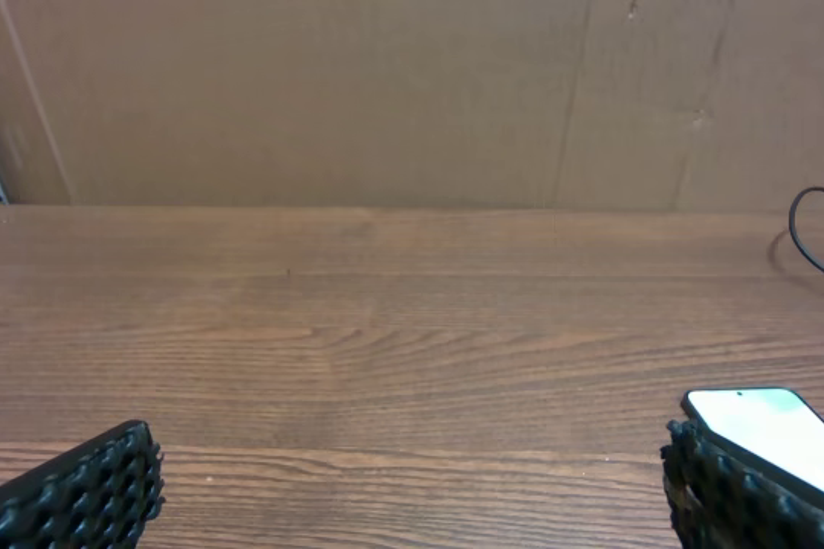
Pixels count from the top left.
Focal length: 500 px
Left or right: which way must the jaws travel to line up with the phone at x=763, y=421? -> Right.
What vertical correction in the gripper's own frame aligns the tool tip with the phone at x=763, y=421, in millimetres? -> Down by 144 mm.
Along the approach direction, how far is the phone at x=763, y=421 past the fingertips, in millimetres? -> 165 mm.
